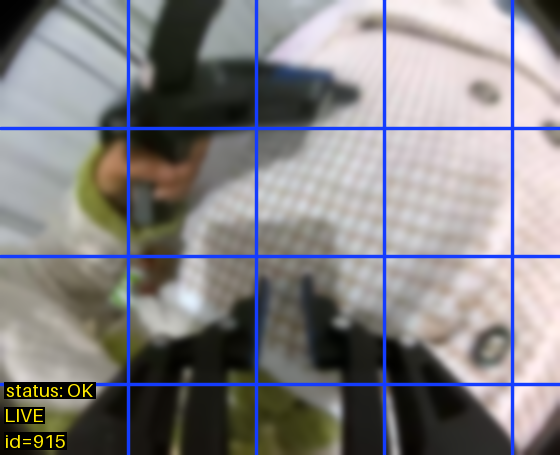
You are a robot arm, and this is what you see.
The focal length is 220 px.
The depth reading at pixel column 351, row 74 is sixteen centimetres.
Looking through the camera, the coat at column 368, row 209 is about thirteen centimetres away.
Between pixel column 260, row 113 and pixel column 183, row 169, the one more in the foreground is pixel column 260, row 113.
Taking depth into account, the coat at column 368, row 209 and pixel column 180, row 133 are twelve centimetres apart.
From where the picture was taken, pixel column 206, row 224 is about twenty-one centimetres away.
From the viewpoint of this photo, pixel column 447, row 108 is eleven centimetres away.
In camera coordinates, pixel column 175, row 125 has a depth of nine centimetres.
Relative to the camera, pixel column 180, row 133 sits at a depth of nine centimetres.
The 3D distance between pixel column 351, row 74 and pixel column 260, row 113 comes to thirteen centimetres.
